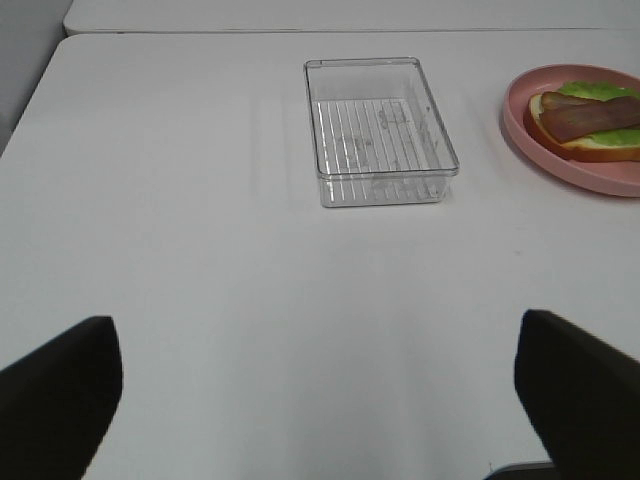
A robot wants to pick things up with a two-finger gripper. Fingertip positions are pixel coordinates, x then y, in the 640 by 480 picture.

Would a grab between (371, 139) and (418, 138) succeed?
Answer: No

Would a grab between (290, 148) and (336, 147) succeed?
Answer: Yes

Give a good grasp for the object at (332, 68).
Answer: [[406, 130], [453, 130]]

